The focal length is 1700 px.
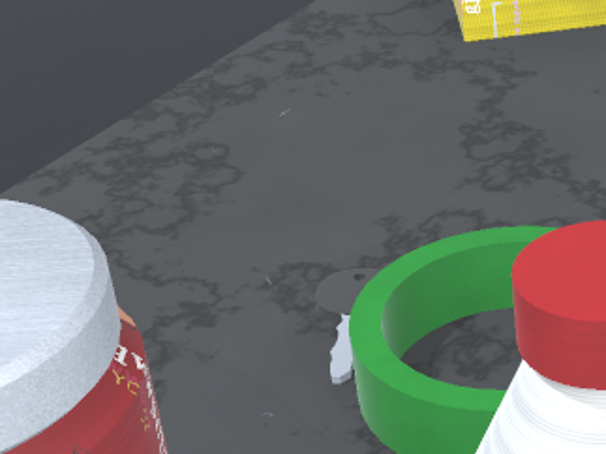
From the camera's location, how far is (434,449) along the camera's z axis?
0.461 metres

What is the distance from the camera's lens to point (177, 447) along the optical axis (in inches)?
19.31

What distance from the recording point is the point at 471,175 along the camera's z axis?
23.83 inches

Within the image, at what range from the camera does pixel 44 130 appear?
2433 millimetres
